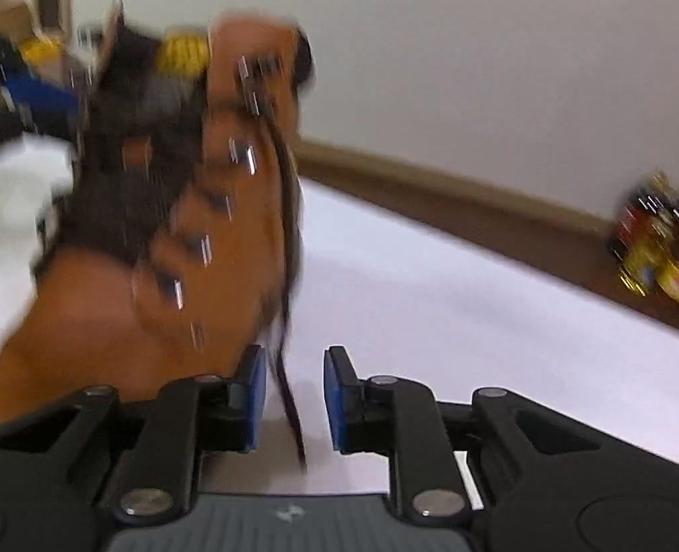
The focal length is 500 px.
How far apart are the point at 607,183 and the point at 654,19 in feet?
2.07

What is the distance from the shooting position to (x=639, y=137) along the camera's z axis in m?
1.47

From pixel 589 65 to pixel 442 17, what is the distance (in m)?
0.52

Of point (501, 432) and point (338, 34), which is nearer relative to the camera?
point (501, 432)

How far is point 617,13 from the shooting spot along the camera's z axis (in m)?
1.24

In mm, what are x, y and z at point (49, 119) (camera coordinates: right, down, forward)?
(-149, -81, 214)

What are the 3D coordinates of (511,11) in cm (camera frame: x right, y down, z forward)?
(57.4, -84.3, 136.1)

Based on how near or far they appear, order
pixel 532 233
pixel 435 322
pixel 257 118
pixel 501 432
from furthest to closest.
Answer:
pixel 532 233 → pixel 435 322 → pixel 257 118 → pixel 501 432

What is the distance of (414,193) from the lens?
1.77 meters

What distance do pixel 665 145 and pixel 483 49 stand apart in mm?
756

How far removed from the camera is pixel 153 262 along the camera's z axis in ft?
0.50

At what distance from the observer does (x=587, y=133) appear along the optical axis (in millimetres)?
1528

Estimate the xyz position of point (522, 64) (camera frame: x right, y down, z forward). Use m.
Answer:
(0.625, -0.694, 1.461)

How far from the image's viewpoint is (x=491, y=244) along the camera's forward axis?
1.59 metres

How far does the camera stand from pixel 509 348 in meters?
0.31

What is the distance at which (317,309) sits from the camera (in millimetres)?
317

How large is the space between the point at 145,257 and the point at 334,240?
23.2cm

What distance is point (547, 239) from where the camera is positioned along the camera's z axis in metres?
1.67

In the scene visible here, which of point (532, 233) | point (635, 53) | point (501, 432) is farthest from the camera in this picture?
point (532, 233)

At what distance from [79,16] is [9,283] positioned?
2080 millimetres

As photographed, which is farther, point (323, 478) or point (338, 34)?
point (338, 34)

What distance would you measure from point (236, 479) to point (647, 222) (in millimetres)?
1651

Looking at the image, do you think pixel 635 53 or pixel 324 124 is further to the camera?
pixel 324 124
